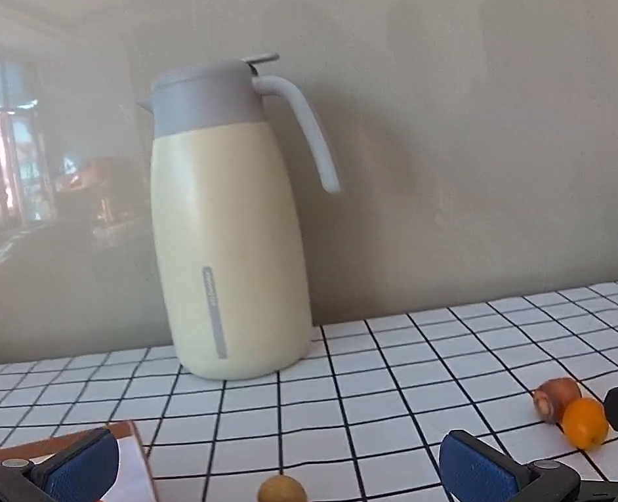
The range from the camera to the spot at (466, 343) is 17.4 inches.
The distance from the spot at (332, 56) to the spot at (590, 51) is 13.5 inches.
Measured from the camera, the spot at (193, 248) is 15.7 inches away.
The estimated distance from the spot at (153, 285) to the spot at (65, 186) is 6.3 inches.
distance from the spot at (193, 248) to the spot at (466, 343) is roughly 10.3 inches
